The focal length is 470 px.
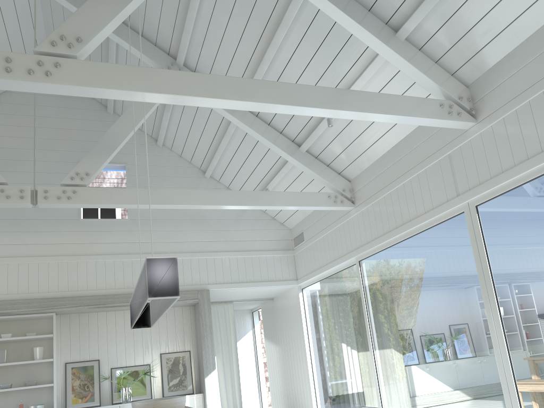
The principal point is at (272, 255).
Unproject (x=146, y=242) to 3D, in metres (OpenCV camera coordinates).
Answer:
(-2.06, -0.21, 7.73)

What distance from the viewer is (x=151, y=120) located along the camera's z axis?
7784 millimetres

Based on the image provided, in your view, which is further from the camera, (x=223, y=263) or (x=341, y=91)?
(x=223, y=263)

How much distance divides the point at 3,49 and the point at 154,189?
3522mm

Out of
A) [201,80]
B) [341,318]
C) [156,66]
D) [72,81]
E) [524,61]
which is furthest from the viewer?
[341,318]

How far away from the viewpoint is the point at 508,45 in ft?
13.1

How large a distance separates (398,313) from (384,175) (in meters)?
1.71

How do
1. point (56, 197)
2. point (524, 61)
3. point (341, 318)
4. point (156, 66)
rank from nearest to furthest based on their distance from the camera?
point (524, 61)
point (56, 197)
point (156, 66)
point (341, 318)

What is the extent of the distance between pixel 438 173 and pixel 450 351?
1858 mm

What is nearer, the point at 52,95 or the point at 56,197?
the point at 56,197

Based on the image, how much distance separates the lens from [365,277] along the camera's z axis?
20.9 ft

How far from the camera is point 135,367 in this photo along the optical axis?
7.52 m

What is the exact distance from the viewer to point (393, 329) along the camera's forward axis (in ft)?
19.0

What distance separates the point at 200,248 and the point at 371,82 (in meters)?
4.16

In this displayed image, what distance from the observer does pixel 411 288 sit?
544cm

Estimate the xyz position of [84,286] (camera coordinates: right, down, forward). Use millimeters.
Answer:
(-2897, 475, 7244)

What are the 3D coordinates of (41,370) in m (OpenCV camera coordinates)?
(-3.54, 1.76, 7.20)

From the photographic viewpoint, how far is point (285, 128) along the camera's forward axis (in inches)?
249

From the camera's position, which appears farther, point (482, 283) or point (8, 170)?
point (8, 170)

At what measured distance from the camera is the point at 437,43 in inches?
169

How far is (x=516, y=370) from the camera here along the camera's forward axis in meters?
4.11

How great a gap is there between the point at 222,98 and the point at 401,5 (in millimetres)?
1995

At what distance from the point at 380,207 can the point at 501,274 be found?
201cm
